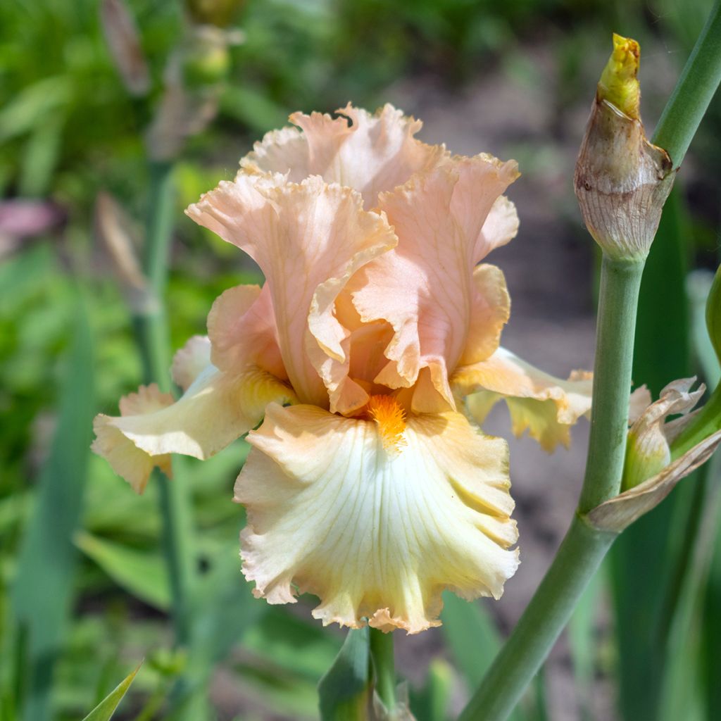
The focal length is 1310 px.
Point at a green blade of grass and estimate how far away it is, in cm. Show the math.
Position in the image: (129, 568)
Edge pixels: (76, 534), (170, 595)
Span in the image = sqrt((170 - 76)^2 + (595 - 534)^2) = 112 px
True span: about 5.3 cm
Depth = focal length * true span / span in the image = 1310 * 5.3 / 112 = 62.0 cm
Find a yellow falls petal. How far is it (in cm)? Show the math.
Position in the image: (376, 515)
Edge pixels: (235, 498), (514, 528)
Span in the image = sqrt((514 - 235)^2 + (528 - 498)^2) = 281 px
True span: about 6.6 cm
Depth = focal length * true span / span in the image = 1310 * 6.6 / 281 = 30.8 cm
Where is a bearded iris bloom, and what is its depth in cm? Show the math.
Position in the image: (357, 372)
Edge pixels: (350, 109), (371, 624)
Span in the image = sqrt((371 - 350)^2 + (624 - 109)^2) = 515 px
True span: about 12.7 cm
Depth = focal length * true span / span in the image = 1310 * 12.7 / 515 = 32.3 cm
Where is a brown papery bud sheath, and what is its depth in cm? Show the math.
Position in the image: (622, 163)
Edge pixels: (617, 36), (624, 259)
Span in the image = sqrt((624 - 617)^2 + (259 - 36)^2) = 223 px
True span: about 5.0 cm
Depth = focal length * true span / span in the image = 1310 * 5.0 / 223 = 29.4 cm
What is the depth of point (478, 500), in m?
0.31
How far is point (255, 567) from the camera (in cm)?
30.6
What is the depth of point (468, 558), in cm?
30.9
